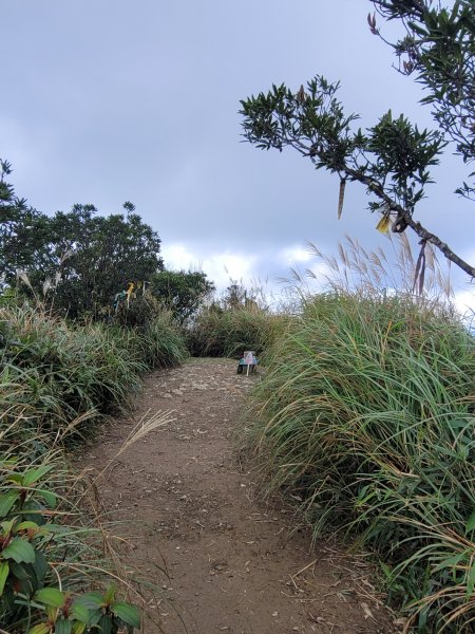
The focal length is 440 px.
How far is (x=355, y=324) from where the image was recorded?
3262 mm

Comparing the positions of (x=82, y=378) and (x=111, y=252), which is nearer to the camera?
(x=82, y=378)

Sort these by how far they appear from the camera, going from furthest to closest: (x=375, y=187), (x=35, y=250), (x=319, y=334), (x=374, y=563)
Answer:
1. (x=35, y=250)
2. (x=319, y=334)
3. (x=374, y=563)
4. (x=375, y=187)

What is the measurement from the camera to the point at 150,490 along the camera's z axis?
3.12 meters

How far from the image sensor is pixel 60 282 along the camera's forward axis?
21.6ft

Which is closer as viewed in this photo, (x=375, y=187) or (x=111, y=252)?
(x=375, y=187)

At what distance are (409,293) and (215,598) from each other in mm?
2530

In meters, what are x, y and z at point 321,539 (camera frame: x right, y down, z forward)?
(0.48, 1.26, 2.50)

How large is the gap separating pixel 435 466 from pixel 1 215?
19.0 feet

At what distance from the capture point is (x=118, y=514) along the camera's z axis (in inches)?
111

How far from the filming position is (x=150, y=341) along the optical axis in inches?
255

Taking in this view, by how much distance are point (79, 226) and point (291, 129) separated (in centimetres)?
579

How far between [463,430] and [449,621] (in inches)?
32.9

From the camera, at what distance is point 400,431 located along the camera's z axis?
227 centimetres

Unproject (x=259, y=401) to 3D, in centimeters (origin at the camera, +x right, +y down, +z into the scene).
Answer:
(17, 66, 345)

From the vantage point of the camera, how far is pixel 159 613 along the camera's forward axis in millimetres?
1972

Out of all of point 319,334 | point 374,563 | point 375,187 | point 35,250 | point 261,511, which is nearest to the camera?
point 375,187

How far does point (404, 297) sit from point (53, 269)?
5.28 meters

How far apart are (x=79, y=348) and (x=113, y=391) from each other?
22.5 inches

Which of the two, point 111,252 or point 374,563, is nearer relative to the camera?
point 374,563

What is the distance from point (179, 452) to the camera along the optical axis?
3.77 m

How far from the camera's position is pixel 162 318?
7.01 m

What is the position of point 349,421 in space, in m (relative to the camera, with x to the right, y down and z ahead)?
(0.63, 0.59, 2.49)
